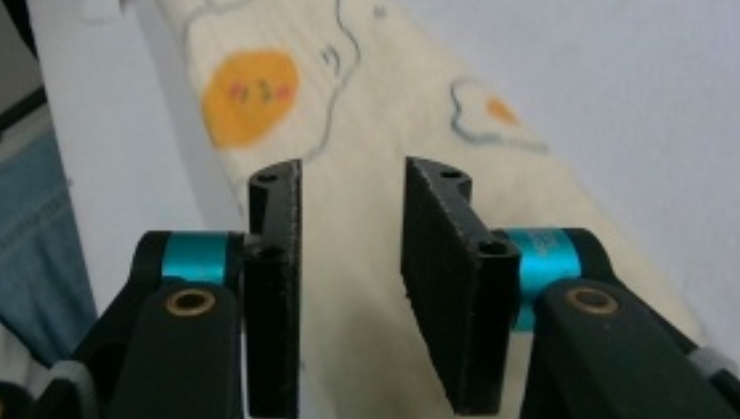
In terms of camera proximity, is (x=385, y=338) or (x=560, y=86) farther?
(x=560, y=86)

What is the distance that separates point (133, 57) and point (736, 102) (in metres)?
0.216

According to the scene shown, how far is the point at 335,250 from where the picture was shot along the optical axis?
5.94 inches

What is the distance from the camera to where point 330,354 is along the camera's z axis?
132 mm

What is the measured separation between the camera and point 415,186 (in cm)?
10.6

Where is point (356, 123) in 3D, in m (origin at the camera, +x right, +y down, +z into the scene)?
(-0.004, -0.026, 0.174)

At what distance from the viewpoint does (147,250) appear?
8.0cm

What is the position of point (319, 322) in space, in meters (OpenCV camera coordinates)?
(-0.012, 0.027, 0.139)

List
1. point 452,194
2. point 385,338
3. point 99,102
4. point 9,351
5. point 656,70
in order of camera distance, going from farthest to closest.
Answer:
point 9,351 → point 99,102 → point 656,70 → point 385,338 → point 452,194

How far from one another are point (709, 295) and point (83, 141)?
0.216 meters

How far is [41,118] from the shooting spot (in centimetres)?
136.5

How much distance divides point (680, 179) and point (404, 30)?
0.089 meters

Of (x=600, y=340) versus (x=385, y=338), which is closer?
(x=600, y=340)

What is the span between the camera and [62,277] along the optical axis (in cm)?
32.2

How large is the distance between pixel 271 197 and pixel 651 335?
0.055 meters

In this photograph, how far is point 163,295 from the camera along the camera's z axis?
6.7 cm

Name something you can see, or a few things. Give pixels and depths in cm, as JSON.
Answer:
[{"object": "cloth", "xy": [316, 70], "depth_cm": 18.8}]

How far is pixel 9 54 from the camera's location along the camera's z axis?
1.582m
